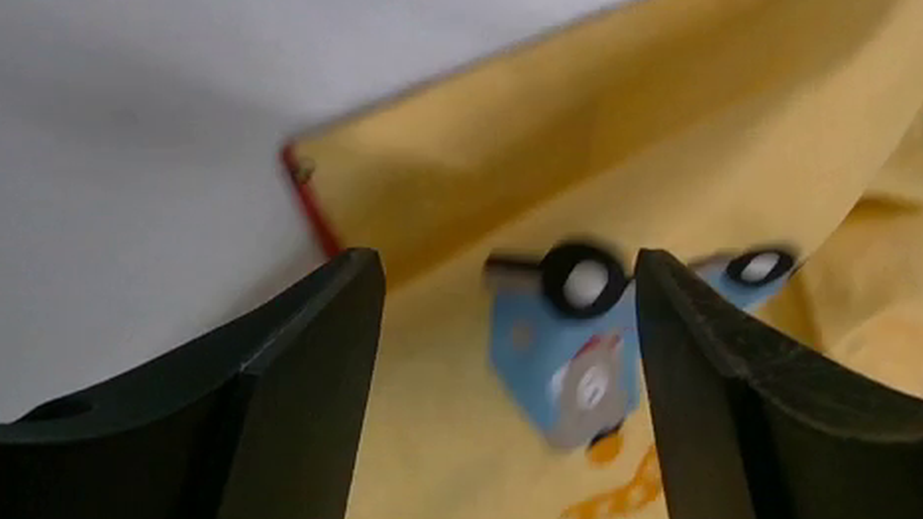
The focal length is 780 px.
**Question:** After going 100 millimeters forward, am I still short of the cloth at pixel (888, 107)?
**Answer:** no

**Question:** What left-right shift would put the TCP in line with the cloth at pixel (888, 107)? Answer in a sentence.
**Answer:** The sideways correction needed to align the end effector with the cloth at pixel (888, 107) is 9.0 centimeters to the right.

